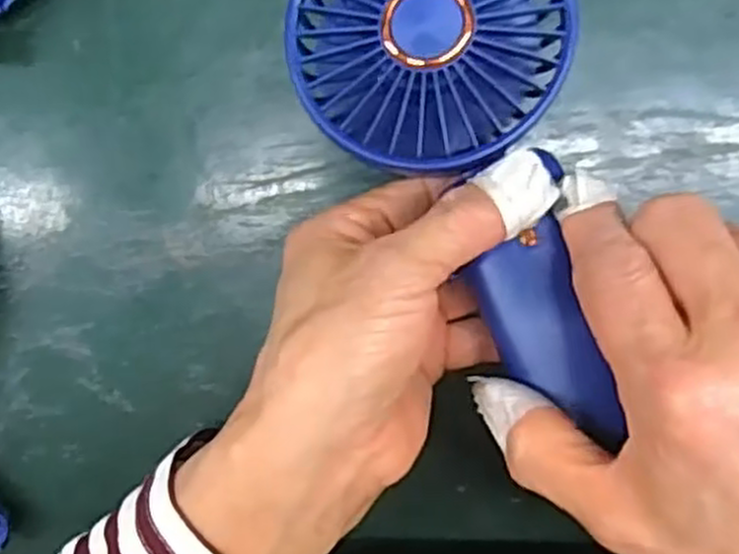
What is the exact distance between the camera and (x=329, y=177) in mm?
296

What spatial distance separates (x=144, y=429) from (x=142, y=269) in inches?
2.53

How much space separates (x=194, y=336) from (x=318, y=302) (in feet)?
0.305

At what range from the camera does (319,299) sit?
22.3 cm

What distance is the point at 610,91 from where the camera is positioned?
0.291 metres

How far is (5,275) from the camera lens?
0.299 metres

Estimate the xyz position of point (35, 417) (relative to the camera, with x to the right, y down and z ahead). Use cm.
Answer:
(-13.7, 5.7, 30.0)

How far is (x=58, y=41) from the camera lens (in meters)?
0.288

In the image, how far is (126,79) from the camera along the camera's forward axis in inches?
11.35

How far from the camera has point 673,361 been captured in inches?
7.47

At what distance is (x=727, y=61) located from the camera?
0.290 meters

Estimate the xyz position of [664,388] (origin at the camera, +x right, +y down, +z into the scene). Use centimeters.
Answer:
(6.4, 2.5, 18.9)

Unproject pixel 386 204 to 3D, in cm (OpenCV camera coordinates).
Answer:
(0.3, -2.4, 25.8)

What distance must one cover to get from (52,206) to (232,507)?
5.67 inches

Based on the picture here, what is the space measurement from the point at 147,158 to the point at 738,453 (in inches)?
8.39

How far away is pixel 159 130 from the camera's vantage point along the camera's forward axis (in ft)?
0.950

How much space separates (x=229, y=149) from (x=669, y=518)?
18.7cm
